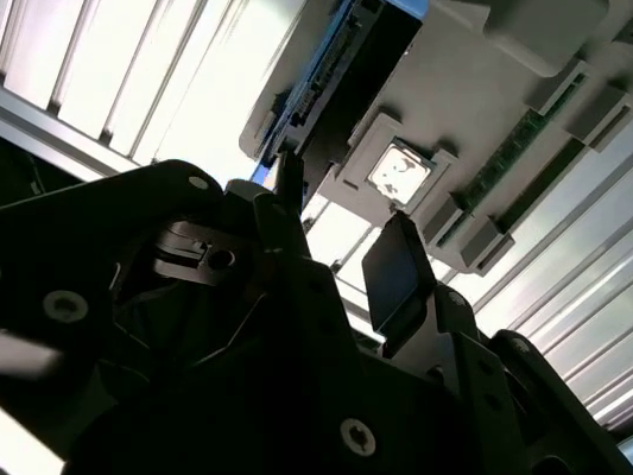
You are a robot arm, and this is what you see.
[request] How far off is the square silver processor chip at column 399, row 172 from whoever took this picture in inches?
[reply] Around 12.6 in.
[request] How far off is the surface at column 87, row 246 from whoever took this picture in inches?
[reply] Around 3.1 in.
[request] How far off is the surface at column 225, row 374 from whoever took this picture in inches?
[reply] Around 2.9 in.
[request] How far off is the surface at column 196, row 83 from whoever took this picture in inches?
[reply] Around 12.3 in.
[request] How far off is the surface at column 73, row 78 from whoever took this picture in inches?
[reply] Around 12.3 in.
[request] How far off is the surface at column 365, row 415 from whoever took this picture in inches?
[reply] Around 2.7 in.
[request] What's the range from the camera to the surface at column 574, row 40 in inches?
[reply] Depth: 6.3 in.
